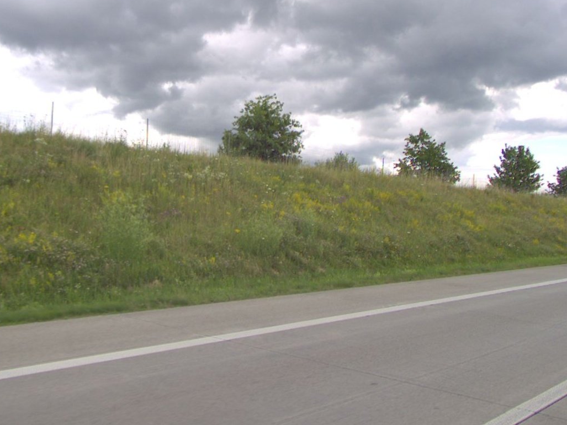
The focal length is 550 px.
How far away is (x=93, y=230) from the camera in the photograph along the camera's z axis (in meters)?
15.3

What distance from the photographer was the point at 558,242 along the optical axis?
4080 cm

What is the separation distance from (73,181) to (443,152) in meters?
44.5

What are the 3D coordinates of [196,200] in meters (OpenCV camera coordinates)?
(-3.36, -0.44, 20.80)

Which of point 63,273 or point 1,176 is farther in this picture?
point 1,176

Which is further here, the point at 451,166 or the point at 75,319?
the point at 451,166

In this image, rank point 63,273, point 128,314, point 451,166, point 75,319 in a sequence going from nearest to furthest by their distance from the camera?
point 75,319
point 128,314
point 63,273
point 451,166

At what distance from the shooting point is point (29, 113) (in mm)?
19597

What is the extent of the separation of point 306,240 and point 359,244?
12.8ft

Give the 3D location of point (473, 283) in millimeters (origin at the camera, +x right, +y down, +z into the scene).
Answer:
(5153, 1889, 15869)

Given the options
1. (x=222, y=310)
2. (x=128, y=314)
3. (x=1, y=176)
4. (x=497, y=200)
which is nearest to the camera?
(x=128, y=314)

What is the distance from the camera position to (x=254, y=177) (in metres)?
26.0

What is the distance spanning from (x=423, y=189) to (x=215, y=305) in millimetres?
30038

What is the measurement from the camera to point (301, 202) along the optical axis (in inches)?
988

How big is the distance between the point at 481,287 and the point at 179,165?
13.4m

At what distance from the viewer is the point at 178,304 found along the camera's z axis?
10.4 metres

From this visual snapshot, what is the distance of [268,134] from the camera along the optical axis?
3643 cm

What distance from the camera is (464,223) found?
3413cm

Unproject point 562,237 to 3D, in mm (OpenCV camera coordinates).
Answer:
(19905, 1801, 42770)

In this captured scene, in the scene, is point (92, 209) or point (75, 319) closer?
point (75, 319)

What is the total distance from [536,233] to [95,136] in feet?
100

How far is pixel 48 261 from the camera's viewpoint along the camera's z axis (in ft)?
41.6

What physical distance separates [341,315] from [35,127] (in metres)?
16.1
